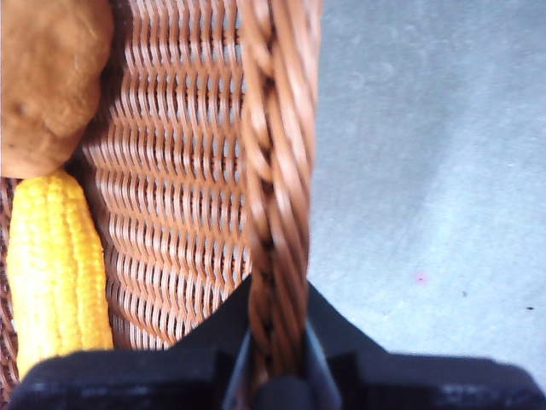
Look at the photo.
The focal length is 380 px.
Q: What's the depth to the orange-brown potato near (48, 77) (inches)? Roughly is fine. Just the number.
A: 7
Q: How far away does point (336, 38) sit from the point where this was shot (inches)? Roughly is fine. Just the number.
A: 13
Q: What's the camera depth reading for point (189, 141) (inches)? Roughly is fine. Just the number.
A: 7
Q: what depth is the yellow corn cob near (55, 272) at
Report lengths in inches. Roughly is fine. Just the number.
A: 8
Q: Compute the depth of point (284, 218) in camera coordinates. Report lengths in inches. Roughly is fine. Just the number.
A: 3
